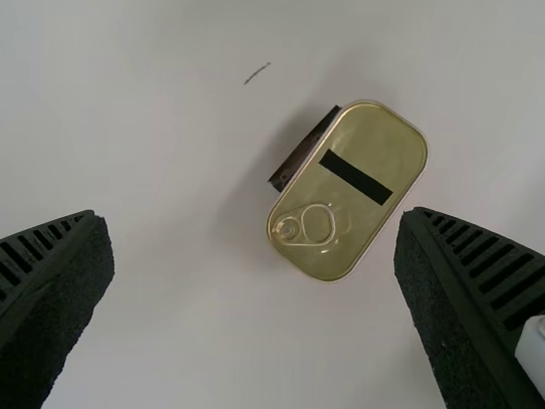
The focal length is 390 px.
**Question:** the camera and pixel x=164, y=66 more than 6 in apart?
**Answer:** yep

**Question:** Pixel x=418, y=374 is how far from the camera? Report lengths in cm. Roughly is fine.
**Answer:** 25 cm

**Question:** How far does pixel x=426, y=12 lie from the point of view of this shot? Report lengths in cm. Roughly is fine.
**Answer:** 26 cm

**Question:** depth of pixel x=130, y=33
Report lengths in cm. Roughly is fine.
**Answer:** 27 cm

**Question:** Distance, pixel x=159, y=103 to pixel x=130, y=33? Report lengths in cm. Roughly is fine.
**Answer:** 6 cm

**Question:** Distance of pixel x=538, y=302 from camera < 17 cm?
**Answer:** yep

